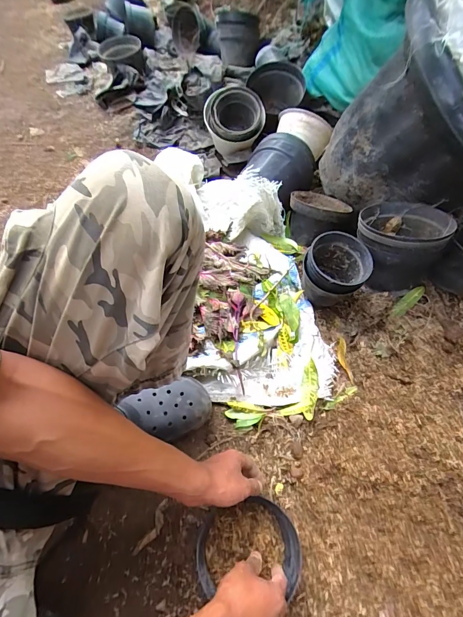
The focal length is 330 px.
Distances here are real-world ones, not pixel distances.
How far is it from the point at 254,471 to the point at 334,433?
0.658 ft

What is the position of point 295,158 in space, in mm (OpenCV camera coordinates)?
(169, -399, 870)

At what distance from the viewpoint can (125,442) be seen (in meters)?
0.330

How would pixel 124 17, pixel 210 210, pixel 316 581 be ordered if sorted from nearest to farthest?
pixel 316 581, pixel 210 210, pixel 124 17

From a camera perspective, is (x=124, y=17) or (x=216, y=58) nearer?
(x=216, y=58)

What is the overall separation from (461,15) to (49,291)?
745 mm

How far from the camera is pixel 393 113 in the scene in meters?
0.664

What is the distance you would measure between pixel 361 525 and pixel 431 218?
24.85 inches

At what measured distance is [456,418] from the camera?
573 mm

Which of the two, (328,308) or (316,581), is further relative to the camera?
(328,308)

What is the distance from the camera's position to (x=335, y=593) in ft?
1.714

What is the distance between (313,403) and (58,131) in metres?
1.194

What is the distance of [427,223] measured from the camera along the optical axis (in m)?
0.721

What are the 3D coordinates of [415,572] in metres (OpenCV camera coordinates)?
(0.291, 0.418, 0.517)

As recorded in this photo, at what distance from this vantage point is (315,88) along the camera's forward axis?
1076 mm

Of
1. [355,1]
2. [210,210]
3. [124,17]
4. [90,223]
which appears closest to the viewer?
[90,223]

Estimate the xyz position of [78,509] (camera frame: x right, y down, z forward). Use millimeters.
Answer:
(-200, 262, 426)

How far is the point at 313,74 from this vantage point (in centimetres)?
108.1

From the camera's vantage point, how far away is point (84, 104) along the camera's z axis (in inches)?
45.71

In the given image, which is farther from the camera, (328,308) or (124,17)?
(124,17)

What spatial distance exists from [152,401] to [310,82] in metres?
1.091

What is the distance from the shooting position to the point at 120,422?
0.330 meters

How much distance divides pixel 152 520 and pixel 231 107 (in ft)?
3.391
